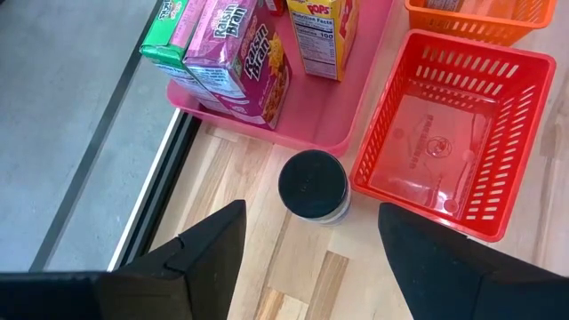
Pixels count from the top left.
the small black-lidded jar depth value	18cm
the red basket camera range	27cm
the small black-lidded jar real width	4cm
